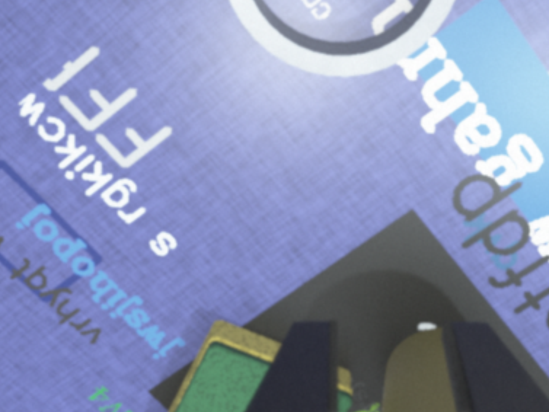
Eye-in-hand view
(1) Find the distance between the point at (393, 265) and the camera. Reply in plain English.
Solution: I'd say 0.396 m.
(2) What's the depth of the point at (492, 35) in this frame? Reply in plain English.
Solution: Roughly 0.348 m.
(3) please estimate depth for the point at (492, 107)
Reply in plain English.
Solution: It's about 0.361 m away.
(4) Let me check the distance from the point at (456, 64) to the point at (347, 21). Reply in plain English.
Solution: About 0.050 m.
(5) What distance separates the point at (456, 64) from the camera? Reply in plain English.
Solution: I'd say 0.354 m.
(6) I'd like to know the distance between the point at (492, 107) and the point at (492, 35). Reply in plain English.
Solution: 0.031 m or so.
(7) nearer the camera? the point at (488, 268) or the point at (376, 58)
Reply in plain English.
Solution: The point at (376, 58), by the look of it.
